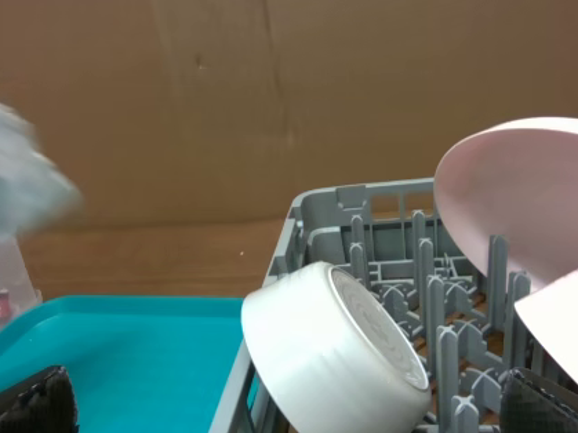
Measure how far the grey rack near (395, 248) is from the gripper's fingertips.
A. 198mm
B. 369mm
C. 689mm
B. 369mm
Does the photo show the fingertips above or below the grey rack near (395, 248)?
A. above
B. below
B. below
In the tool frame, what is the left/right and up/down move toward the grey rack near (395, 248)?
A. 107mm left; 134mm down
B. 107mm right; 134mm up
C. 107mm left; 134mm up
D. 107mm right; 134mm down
D. 107mm right; 134mm down
